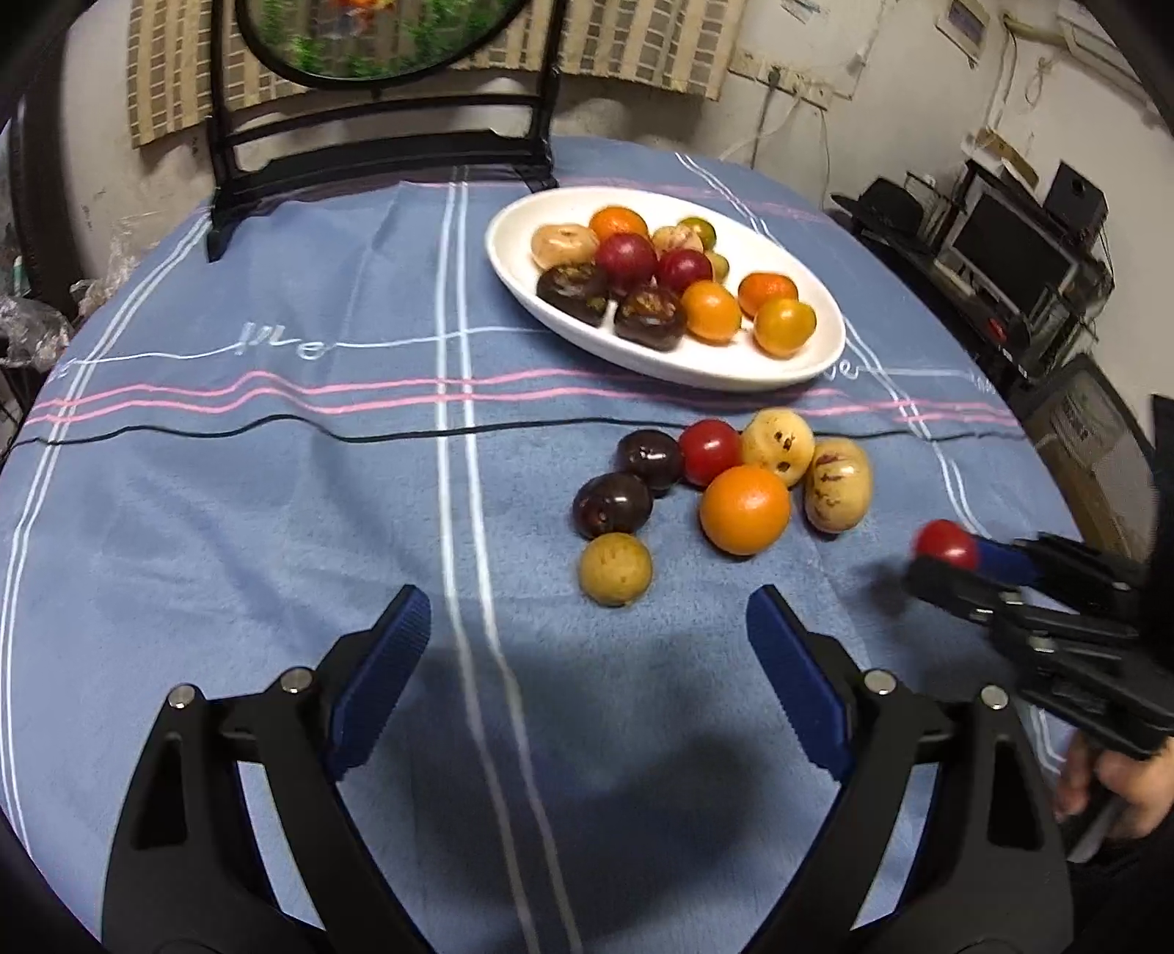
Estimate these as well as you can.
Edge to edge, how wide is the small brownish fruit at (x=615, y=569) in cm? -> 2.7cm
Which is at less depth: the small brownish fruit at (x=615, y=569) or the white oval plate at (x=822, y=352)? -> The small brownish fruit
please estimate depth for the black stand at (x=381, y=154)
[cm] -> 33.9cm
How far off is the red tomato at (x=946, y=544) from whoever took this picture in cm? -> 13.4cm
